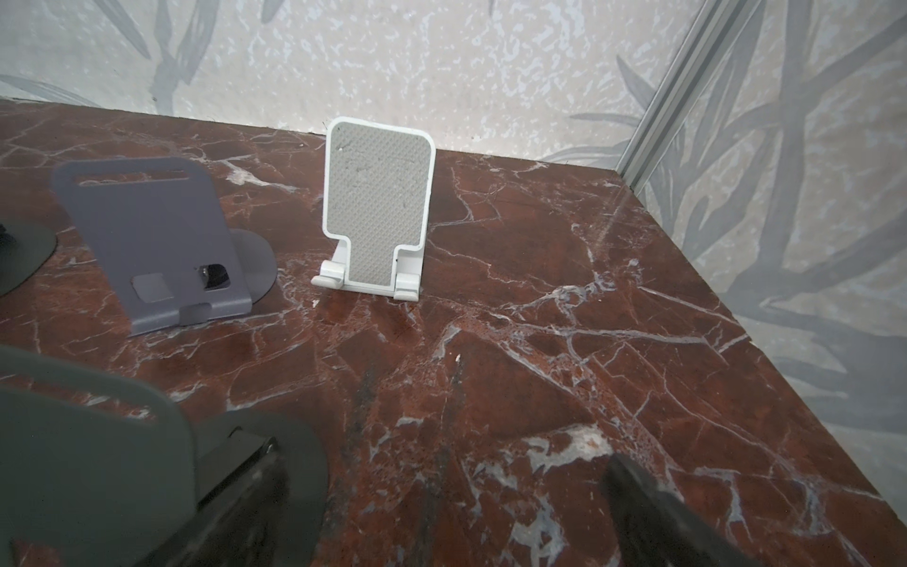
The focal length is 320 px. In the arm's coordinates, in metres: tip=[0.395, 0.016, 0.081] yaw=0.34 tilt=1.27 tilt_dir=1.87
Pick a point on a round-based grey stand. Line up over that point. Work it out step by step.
Round-based grey stand: at (98, 442)
Where the gripper would land: (417, 527)
Gap right in the image ≈ -0.076 m
Gap up in the image ≈ -0.005 m (measured parallel to the ground, though from here the point appears above the landing spot)
Image right, in the arm's axes = (cos(yaw), sin(yaw)) = (cos(0.34), sin(0.34)) = (0.943, 0.333)
Image up, in the arm's axes = (-sin(yaw), cos(yaw)) = (-0.333, 0.943)
Move = gap right × image right + gap up × image up = -0.076 × (0.943, 0.333) + (-0.005) × (-0.333, 0.943) = (-0.070, -0.030) m
Goal = tip + move = (0.395, 0.016) + (-0.070, -0.030) = (0.325, -0.014) m
Length of the move = √((-0.070)² + (-0.030)²) = 0.076 m
Already lined up (within 0.02 m)? 0.076 ≥ 0.02, so no
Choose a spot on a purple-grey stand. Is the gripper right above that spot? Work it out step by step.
Purple-grey stand: at (146, 236)
Where the gripper would land: (417, 527)
Gap right in the image ≈ -0.142 m
Gap up in the image ≈ 0.098 m
Image right, in the arm's axes = (cos(yaw), sin(yaw)) = (cos(0.34), sin(0.34)) = (0.943, 0.333)
Image up, in the arm's axes = (-sin(yaw), cos(yaw)) = (-0.333, 0.943)
Move = gap right × image right + gap up × image up = -0.142 × (0.943, 0.333) + 0.098 × (-0.333, 0.943) = (-0.167, 0.045) m
Goal = tip + move = (0.395, 0.016) + (-0.167, 0.045) = (0.228, 0.061) m
Length of the move = √((-0.167)² + 0.045²) = 0.173 m
Lined up (within 0.02 m)? 0.173 ≥ 0.02, so no
